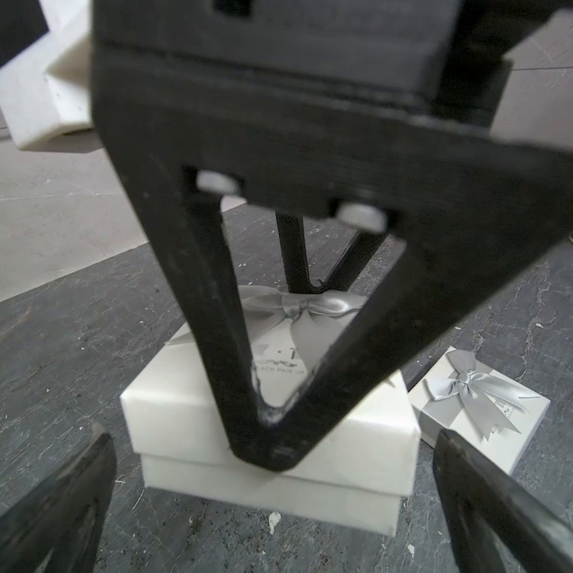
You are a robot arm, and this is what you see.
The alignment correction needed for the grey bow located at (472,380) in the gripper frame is 0.157 m to the right and 0.098 m down.
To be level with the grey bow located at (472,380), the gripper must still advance 0.129 m.
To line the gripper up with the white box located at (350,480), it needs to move 0.019 m to the right.
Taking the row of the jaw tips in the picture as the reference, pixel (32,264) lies above it.
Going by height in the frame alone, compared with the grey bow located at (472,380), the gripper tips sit lower.
